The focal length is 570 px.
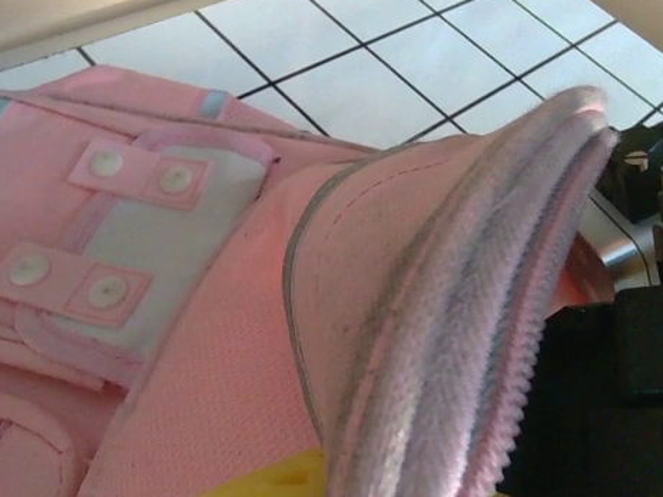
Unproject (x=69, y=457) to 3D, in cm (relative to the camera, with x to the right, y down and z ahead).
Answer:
(-11.1, 8.9, 23.8)

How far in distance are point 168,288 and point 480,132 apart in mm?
287

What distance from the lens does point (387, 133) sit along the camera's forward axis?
0.429m

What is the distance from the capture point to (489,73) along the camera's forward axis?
0.501 m

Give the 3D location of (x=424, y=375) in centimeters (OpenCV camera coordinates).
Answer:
(1.0, 1.4, 6.0)

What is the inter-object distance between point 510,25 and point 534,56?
0.046 metres

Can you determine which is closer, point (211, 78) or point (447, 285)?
point (447, 285)

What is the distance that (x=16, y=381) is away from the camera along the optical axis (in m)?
0.260

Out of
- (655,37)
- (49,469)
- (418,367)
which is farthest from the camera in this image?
(655,37)

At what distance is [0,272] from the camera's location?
0.282 meters

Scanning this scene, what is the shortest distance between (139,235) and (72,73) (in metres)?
0.156

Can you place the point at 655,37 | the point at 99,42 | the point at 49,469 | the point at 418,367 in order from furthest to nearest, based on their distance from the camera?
the point at 655,37 > the point at 99,42 > the point at 49,469 > the point at 418,367

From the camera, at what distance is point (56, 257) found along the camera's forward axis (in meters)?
0.290

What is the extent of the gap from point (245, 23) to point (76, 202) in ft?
0.775

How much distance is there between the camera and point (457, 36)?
52.2 centimetres

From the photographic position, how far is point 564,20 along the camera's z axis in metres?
0.579

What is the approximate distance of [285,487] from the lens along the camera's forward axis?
0.247 feet

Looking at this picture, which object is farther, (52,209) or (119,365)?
(52,209)

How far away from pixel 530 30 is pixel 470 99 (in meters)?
0.142

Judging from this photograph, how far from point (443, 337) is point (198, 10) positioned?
46.5cm

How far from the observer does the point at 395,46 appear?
1.619ft

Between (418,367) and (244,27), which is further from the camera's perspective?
(244,27)

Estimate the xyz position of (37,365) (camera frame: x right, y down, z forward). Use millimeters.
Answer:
(-135, 54, 260)
